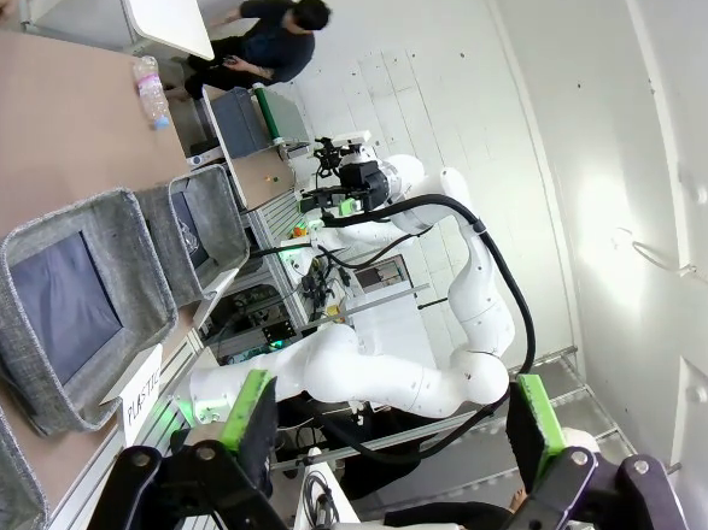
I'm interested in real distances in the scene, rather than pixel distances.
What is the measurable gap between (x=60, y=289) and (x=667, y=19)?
2188 millimetres

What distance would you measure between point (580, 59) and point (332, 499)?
2659 millimetres

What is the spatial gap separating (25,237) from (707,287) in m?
2.472

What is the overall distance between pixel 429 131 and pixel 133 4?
2.995 metres

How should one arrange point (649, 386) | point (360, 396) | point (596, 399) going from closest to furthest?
1. point (360, 396)
2. point (649, 386)
3. point (596, 399)

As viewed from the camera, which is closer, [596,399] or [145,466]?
[145,466]

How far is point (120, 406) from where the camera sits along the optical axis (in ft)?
1.429

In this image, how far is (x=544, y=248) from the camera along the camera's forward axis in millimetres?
3814

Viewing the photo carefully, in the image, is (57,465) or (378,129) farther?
(378,129)

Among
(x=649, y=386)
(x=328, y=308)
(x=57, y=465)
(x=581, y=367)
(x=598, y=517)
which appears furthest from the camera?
(x=581, y=367)

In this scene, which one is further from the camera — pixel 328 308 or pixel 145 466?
pixel 328 308

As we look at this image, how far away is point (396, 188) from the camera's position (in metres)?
0.894

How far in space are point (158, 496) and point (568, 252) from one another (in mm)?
4065

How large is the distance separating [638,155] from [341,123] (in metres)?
2.367

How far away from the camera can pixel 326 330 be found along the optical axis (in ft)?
3.025

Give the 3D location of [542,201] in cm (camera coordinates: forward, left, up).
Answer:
(368.3, -169.5, 57.9)

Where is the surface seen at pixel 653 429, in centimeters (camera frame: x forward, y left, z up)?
(255.3, -222.0, -121.5)

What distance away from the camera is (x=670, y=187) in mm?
1764

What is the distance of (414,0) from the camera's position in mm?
3228

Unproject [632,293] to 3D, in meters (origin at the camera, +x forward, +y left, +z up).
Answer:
(2.552, -1.888, -0.184)

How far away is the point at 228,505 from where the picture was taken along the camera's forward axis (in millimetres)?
81

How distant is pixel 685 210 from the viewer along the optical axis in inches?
67.70

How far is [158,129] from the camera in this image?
868 millimetres
